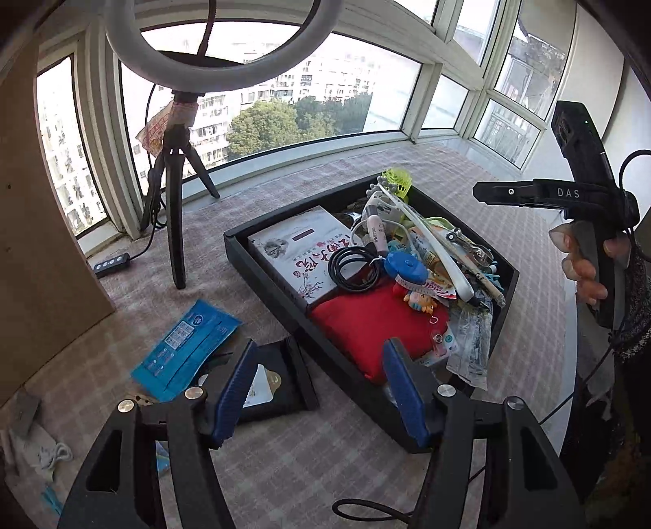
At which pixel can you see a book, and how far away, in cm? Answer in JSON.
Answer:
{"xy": [301, 252], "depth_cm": 28.9}

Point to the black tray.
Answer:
[265, 271]

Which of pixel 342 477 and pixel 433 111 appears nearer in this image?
pixel 342 477

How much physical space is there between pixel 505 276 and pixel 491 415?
1.324ft

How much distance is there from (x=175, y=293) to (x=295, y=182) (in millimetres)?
302

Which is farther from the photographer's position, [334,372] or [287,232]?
[287,232]

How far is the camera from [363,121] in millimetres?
622

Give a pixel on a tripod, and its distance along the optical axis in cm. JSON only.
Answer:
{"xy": [176, 204], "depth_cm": 23.8}

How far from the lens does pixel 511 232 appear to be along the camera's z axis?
0.527 metres

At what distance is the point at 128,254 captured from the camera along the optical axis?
0.273 m

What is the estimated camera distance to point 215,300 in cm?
27.3

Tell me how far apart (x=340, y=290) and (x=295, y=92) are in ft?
1.386

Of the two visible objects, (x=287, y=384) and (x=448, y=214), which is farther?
(x=448, y=214)

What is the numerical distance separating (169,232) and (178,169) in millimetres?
73

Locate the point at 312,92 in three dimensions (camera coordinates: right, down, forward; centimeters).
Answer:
(-2.1, -39.8, 43.7)

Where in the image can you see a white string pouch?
(49,456)

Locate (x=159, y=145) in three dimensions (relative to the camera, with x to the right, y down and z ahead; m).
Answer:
(-0.179, -0.144, 0.205)

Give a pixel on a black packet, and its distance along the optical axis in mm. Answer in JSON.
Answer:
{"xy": [273, 383], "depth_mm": 218}

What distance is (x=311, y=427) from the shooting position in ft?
0.681

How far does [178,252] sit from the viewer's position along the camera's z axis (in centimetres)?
25.8

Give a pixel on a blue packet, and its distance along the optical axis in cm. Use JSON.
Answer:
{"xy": [187, 346], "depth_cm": 22.2}

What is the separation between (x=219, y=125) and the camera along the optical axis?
356mm

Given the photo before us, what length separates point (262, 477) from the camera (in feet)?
0.551
